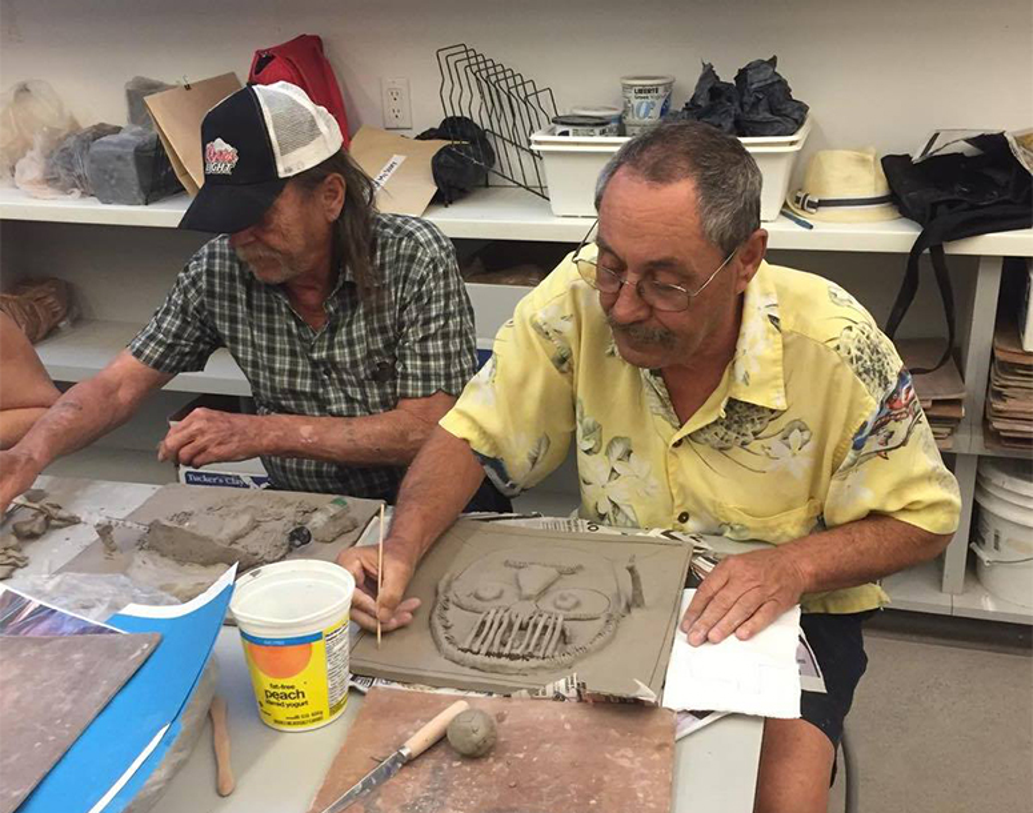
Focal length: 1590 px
the trucker cap at (257, 153) camera distance:
2.15 metres
viewer distance to the eyeglasses:
1.82 metres
